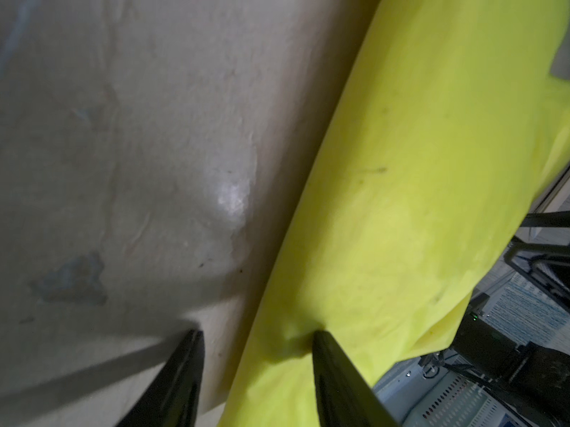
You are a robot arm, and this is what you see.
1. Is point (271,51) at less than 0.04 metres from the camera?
no
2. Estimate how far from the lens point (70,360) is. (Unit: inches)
about 2.6 inches
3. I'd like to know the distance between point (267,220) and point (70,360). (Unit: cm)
about 7.2 centimetres
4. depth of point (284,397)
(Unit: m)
about 0.114 metres
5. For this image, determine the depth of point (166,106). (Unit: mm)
about 54 millimetres
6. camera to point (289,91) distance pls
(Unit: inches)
about 2.7 inches
